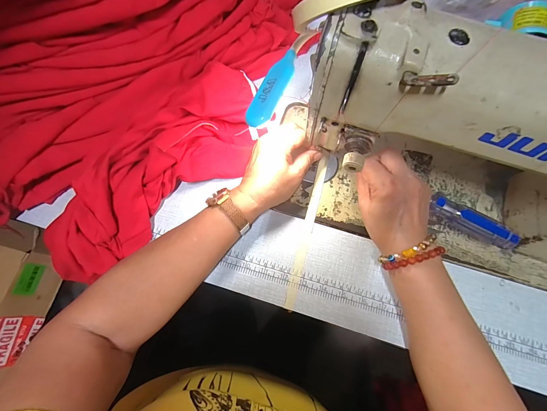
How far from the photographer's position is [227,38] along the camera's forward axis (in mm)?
360

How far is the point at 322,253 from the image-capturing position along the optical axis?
13.80 inches

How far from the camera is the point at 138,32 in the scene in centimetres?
31.8

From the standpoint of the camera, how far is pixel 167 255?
0.931 feet

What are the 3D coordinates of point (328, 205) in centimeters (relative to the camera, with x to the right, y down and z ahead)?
(7.7, 0.0, 37.0)

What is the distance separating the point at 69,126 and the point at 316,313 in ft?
1.259

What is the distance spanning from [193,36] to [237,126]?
123 millimetres

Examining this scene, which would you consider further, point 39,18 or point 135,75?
point 135,75

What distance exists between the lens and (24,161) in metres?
0.318

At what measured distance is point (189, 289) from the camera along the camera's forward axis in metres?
0.299

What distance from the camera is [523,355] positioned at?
1.028ft

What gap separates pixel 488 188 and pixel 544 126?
9.14 inches

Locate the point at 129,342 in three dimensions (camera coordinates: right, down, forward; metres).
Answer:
(-0.145, 0.139, 0.271)

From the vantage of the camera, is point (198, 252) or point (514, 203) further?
point (514, 203)

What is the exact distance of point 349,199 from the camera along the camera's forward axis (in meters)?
0.372

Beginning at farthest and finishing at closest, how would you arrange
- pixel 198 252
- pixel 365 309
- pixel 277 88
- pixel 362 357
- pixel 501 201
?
pixel 362 357
pixel 501 201
pixel 365 309
pixel 198 252
pixel 277 88

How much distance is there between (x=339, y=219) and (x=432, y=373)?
0.190m

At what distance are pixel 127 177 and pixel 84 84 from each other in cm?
12.2

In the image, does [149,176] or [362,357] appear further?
[362,357]

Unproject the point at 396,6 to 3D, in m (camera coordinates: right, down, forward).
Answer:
(0.085, -0.137, 0.184)

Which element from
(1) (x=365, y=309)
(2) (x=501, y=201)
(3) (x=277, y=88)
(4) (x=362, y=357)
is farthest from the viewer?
(4) (x=362, y=357)

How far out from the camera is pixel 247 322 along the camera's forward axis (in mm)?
538

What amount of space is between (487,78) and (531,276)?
1.002 feet
